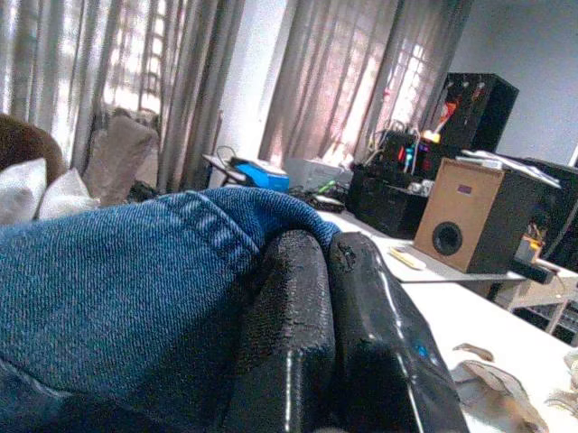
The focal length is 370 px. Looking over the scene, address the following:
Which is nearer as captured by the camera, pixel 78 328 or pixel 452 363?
pixel 78 328

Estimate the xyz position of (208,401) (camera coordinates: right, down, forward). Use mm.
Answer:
(-19, 42, 85)

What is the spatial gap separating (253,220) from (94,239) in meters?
0.039

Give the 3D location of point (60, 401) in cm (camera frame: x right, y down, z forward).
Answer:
(-4.9, 3.9, 7.8)

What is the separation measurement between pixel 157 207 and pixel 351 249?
0.051m

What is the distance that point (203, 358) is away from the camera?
0.285 feet

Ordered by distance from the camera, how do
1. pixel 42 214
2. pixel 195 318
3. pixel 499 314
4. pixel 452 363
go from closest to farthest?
1. pixel 195 318
2. pixel 452 363
3. pixel 499 314
4. pixel 42 214

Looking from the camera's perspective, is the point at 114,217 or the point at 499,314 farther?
the point at 499,314

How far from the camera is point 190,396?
84mm

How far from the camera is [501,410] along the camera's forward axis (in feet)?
1.534

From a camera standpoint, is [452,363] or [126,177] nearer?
[452,363]

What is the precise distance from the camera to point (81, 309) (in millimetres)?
83

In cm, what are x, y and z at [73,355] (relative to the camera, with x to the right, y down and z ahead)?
(-4.8, 3.0, 8.0)

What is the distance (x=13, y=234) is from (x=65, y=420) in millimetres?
45

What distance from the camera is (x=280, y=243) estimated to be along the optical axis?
91 millimetres

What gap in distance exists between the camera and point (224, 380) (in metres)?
0.086

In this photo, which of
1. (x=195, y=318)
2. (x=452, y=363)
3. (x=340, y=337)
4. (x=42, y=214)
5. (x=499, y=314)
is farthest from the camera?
(x=42, y=214)

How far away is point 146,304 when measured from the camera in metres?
0.087

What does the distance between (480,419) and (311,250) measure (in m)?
0.485

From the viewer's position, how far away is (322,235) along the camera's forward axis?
96mm

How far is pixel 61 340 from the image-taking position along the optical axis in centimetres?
8.1

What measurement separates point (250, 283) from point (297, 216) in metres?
0.022

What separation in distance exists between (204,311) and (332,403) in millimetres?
41
